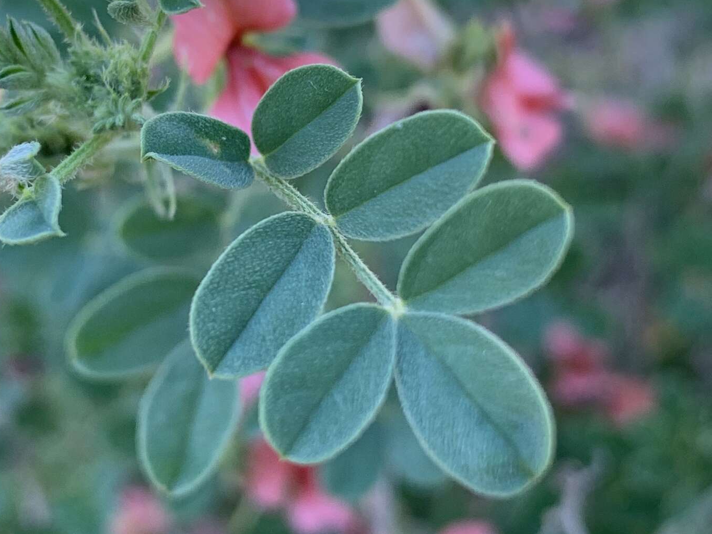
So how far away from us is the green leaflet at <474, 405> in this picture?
That's 8.8 cm.

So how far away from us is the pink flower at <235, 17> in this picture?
That's 10.6 cm.

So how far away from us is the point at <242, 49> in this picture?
That's 10.9 cm.

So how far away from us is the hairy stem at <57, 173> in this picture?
That's 8.6 cm.

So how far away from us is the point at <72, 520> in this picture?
That's 18.8 cm.

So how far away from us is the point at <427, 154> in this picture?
That's 9.2 cm.

